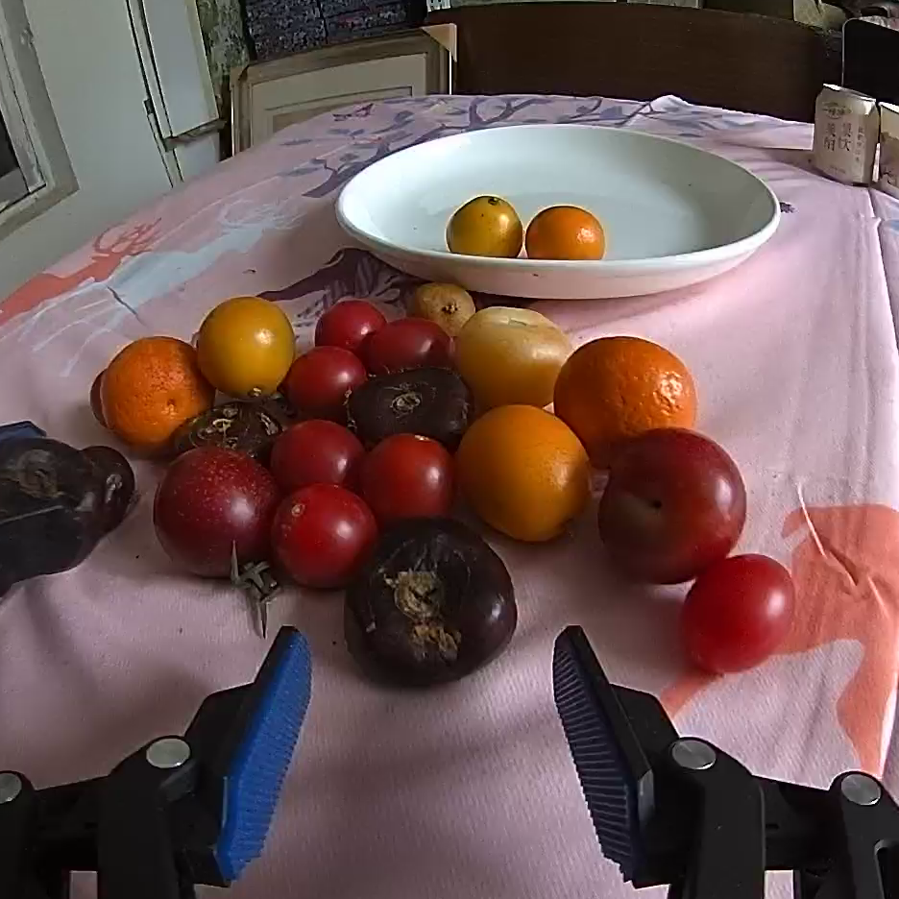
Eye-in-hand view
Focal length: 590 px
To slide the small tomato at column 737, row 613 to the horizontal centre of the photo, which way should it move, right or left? left
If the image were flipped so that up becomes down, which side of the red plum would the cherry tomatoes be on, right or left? left
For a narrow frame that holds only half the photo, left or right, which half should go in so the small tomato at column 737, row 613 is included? right
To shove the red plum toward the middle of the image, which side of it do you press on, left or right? right
